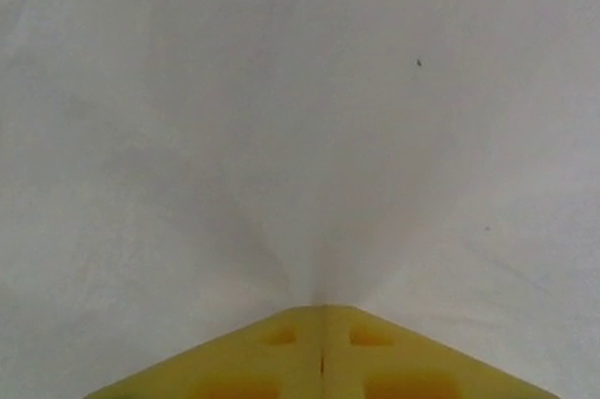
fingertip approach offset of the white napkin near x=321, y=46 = 0.05 m.
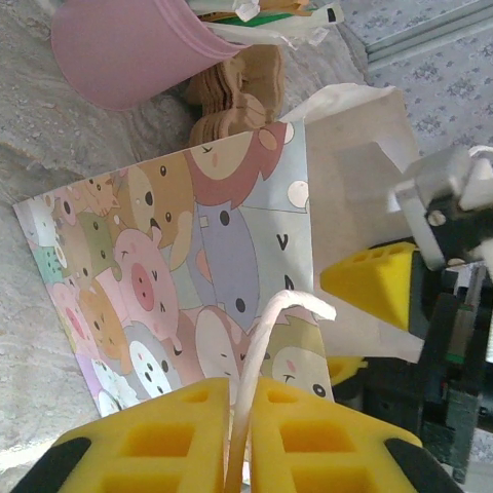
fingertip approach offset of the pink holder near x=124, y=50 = 0.27 m.
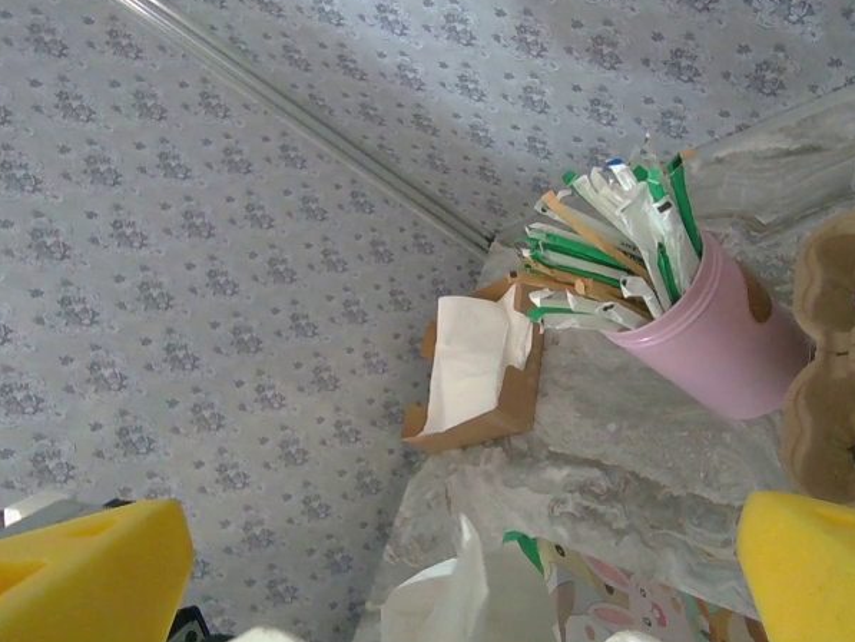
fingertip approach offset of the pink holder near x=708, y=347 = 0.28 m.
